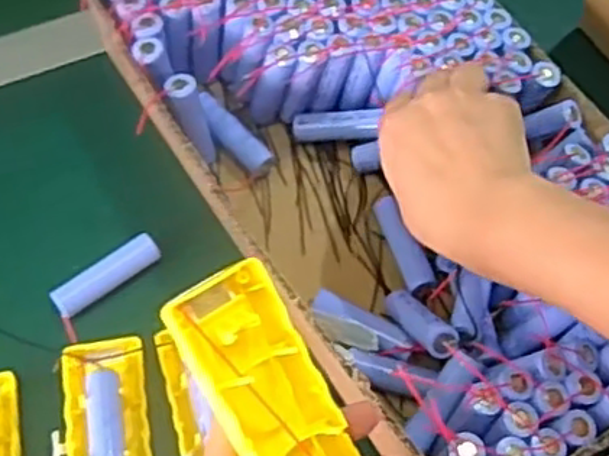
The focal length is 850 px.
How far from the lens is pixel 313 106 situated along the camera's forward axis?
0.566 metres

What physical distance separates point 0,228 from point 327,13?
0.804 feet

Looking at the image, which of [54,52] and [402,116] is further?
[54,52]

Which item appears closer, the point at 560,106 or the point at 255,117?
the point at 560,106

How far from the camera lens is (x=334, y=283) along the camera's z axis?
0.517 m

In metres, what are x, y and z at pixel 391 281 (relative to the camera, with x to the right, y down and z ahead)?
(0.053, 0.033, 0.519)

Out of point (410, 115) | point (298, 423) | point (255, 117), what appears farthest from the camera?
point (255, 117)

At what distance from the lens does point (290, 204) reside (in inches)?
21.60

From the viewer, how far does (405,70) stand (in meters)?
0.524

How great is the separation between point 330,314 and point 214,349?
180mm

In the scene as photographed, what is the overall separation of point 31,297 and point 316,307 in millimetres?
175

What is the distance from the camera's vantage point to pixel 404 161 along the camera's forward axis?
1.451ft

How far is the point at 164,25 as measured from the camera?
0.540 m

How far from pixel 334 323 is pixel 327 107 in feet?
0.503

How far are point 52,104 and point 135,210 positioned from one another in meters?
0.100

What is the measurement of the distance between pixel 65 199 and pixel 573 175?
32.0 centimetres

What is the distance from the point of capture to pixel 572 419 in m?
0.409

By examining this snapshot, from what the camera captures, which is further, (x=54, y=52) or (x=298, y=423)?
(x=54, y=52)

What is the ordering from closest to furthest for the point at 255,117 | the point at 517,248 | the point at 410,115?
the point at 517,248
the point at 410,115
the point at 255,117

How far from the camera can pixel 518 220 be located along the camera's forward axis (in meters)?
0.392

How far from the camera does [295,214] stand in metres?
0.545

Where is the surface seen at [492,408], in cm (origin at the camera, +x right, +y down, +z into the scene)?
(9.3, 8.9, 41.2)

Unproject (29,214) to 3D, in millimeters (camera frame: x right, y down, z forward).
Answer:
(-174, -8, 559)
